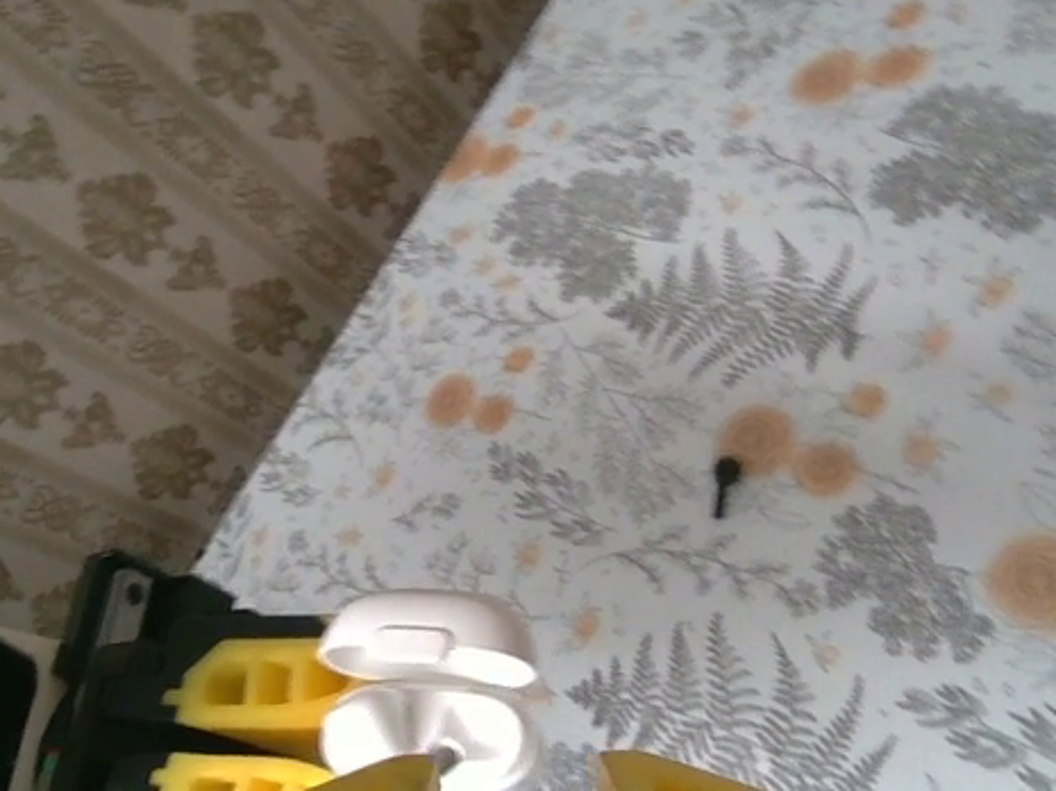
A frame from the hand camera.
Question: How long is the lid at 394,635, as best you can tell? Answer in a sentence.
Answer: I'd put the lid at 394,635 at 4.3 cm.

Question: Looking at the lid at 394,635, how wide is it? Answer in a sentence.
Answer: My estimate is 1.8 cm.

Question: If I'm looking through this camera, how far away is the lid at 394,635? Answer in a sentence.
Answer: The lid at 394,635 sits about 17.6 cm away.

